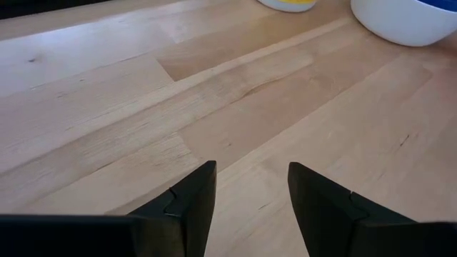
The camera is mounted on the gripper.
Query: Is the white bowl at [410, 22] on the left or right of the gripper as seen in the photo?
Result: right
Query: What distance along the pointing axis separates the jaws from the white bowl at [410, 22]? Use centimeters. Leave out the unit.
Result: 21.8
